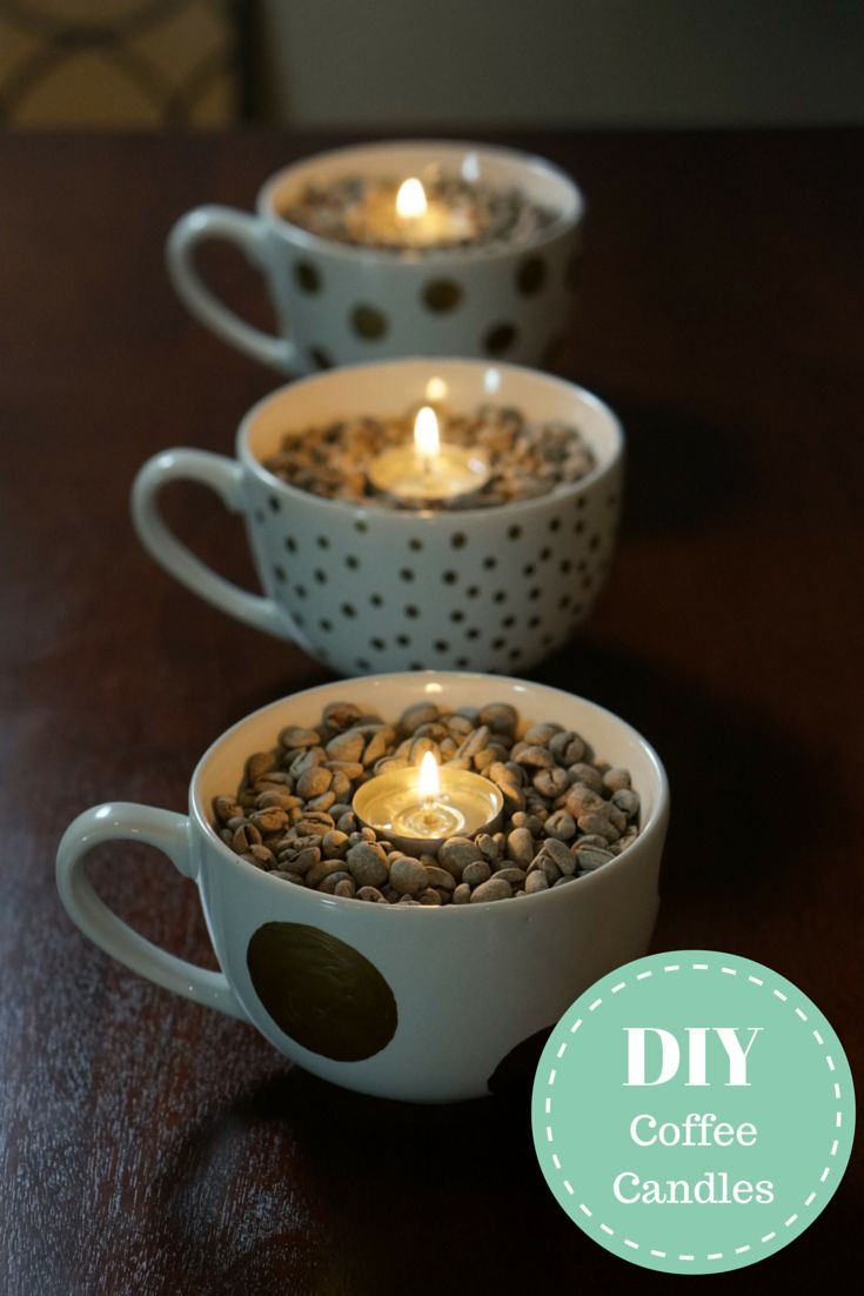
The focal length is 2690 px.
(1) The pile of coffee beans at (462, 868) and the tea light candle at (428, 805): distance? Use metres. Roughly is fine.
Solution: approximately 0.03 meters
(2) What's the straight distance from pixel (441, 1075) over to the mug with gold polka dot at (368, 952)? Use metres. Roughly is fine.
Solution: approximately 0.04 meters
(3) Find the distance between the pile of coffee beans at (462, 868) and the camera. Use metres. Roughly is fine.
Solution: approximately 0.67 meters
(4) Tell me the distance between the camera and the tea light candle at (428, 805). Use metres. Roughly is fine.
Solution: approximately 0.70 meters
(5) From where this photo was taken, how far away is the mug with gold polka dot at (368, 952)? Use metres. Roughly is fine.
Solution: approximately 0.63 meters
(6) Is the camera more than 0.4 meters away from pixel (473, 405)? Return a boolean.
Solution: true
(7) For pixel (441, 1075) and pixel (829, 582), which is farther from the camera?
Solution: pixel (829, 582)
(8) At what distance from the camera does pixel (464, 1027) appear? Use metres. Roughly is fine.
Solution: approximately 0.64 meters
